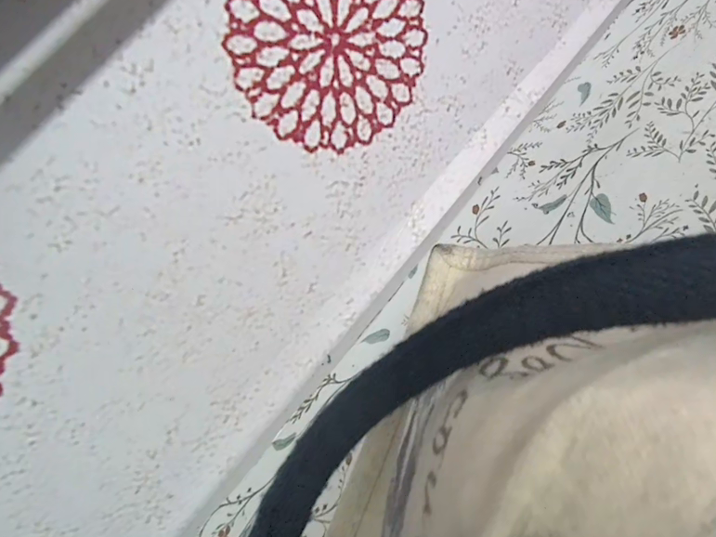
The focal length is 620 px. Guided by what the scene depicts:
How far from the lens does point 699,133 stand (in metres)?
0.415

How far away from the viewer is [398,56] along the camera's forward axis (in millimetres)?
515

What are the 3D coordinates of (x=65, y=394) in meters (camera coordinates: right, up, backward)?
(-0.202, -0.082, -0.514)

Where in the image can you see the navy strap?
(514, 339)

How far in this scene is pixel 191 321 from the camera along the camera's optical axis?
1.747 feet

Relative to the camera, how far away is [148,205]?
1.590 ft

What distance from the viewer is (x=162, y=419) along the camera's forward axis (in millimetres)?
551

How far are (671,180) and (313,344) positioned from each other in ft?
1.090

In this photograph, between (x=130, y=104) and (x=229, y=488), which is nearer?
(x=130, y=104)

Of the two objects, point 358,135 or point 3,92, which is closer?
point 3,92

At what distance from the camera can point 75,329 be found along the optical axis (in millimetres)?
500

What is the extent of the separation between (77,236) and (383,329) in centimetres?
22.8

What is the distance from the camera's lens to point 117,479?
0.553 meters

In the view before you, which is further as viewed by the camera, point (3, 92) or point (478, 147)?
point (478, 147)

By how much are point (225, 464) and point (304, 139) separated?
27.0 centimetres

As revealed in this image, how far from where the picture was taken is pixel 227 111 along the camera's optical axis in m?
0.479

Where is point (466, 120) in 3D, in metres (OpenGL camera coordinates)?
(0.100, 0.128, -0.560)

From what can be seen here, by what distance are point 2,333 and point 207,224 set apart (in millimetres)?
142
